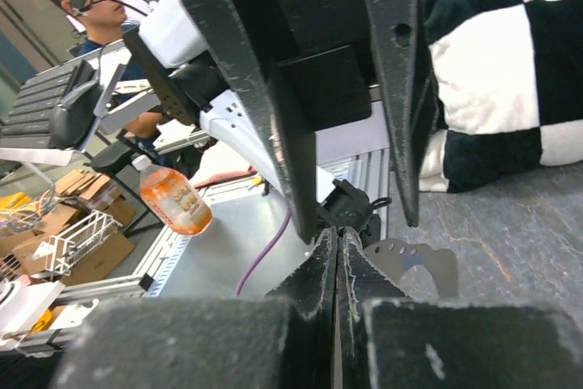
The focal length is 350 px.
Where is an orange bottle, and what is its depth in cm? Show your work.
Location: (170, 196)
Edges: (136, 158), (203, 231)
Size in pixels = √((203 − 136)² + (231 − 158)²) = 99 px
Physical size ≈ 20.5 cm
Distance = focal length × physical size / size in pixels = 350 × 20.5 / 99 = 72.5 cm
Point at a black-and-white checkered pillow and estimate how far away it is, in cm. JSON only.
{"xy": [561, 77], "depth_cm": 43.6}
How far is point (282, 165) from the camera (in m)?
0.162
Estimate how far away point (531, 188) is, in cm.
54.7
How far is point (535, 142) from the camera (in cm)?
48.0
